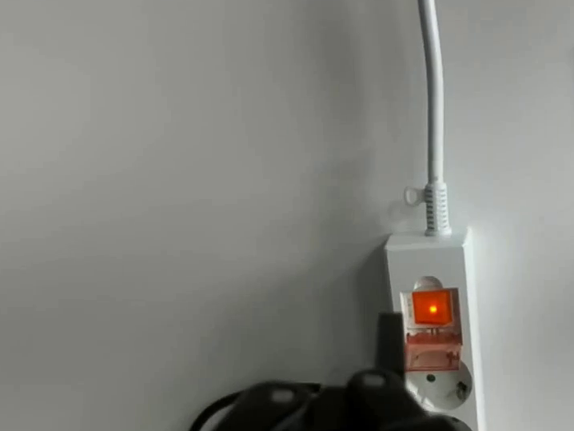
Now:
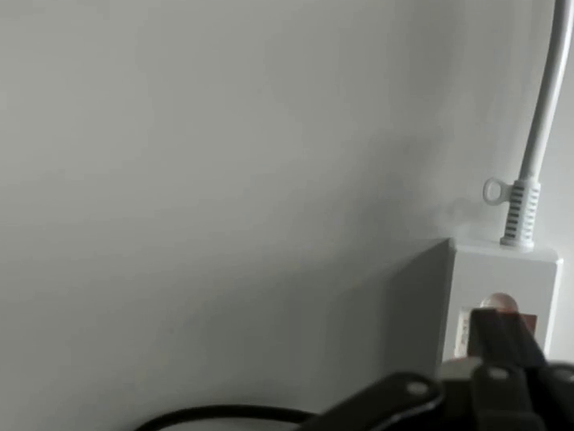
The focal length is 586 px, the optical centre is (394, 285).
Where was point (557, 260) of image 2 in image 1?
[463, 243]
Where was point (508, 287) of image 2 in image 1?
[431, 270]
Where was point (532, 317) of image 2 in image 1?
[454, 290]
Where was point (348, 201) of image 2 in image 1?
[309, 219]
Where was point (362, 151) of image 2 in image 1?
[310, 180]
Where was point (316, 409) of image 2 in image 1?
[317, 380]
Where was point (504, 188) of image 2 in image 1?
[419, 192]
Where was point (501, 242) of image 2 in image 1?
[425, 234]
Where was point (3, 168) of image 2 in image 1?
[56, 243]
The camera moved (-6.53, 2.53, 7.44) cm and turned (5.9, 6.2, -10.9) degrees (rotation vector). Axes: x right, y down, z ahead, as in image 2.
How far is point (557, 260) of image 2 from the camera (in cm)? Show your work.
Same point in image 1: (463, 243)
Lens distortion: small
Corrected for the turn = (463, 243) rotated by (-5.9, -6.2, 10.9) degrees = (400, 311)
Disparity in x = 400 - 557 = -157 px
Pixels from centre = 400 - 394 = 6 px
Depth = (focal length · move right - pixels from centre · move ahead) / disparity = (586 · (-6.53) - 6 · 7.44) / (-157) = (-3826.58 - 44.64) / (-157) = -3871.22 / (-157) = 24.7 cm
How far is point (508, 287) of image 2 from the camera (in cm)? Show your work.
Same point in image 1: (431, 270)
Lens distortion: small
Corrected for the turn = (431, 270) rotated by (-5.9, -6.2, 10.9) degrees = (364, 331)
Disparity in x = 364 - 508 = -144 px
Pixels from centre = 364 - 394 = -30 px
Depth = (focal length · move right - pixels from centre · move ahead) / disparity = (586 · (-6.53) - (-30) · 7.44) / (-144) = (-3826.58 - (-223.2)) / (-144) = -3603.38 / (-144) = 25.0 cm
